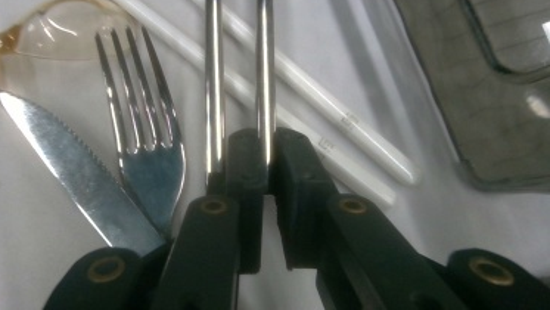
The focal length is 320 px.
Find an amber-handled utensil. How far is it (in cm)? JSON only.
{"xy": [53, 33], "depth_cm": 12.5}
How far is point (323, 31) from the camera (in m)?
0.128
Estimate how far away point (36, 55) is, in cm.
11.9
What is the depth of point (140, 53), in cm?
12.4
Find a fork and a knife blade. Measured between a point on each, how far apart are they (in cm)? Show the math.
Fork: at (151, 157), depth ~ 11.5 cm
Knife blade: at (112, 211), depth ~ 10.7 cm
Difference across the image ~ 2.1 cm
Depth difference = 11.5 - 10.7 = 0.8 cm
Total distance = sqrt(difference across the image**2 + depth difference**2) = sqrt(2.1**2 + 0.8**2) = 2.2 cm
